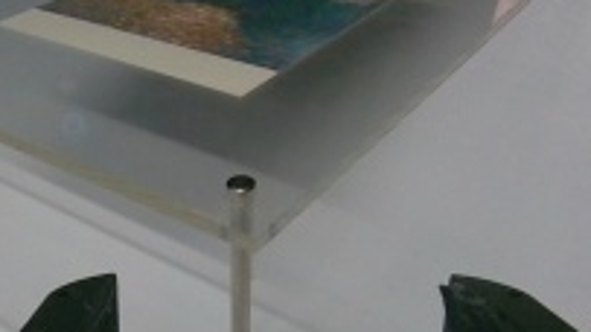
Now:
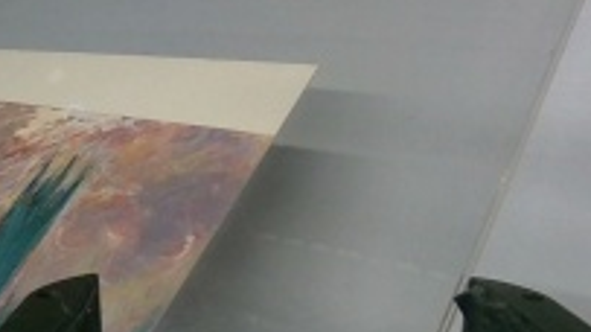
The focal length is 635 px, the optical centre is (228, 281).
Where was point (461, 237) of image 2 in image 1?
[499, 44]
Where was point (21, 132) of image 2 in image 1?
out of view
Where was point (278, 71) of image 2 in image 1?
out of view
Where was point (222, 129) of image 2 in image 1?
out of view
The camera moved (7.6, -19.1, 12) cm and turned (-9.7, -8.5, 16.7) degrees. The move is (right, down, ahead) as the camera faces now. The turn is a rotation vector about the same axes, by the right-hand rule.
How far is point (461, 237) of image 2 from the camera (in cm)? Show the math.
Same point in image 1: (499, 44)
Lens distortion: small
With the camera's turn undone = (499, 44) rotated by (9.7, 8.5, -16.7) degrees = (538, -209)
Disparity in y = -209 - 237 = -446 px
Pixels from centre = -209 - 281 = -490 px
Depth = (focal length * move down - pixels from centre * move ahead) / disparity = (635 * (-19.1) - (-490) * 12) / (-446) = (-12128.5 - (-5880)) / (-446) = -6248.5 / (-446) = 14.0 cm
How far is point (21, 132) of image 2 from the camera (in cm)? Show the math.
Same point in image 1: out of view, so can't triangulate
Estimated depth ≈ 16.8 cm
